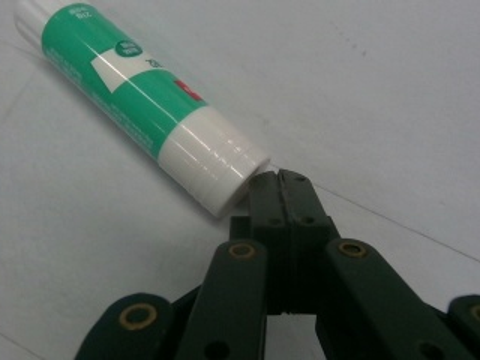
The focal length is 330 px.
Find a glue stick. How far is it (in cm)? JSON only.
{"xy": [210, 159], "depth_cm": 10.6}
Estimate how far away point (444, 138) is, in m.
0.121
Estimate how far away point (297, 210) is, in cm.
8.0
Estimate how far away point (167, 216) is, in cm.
11.8
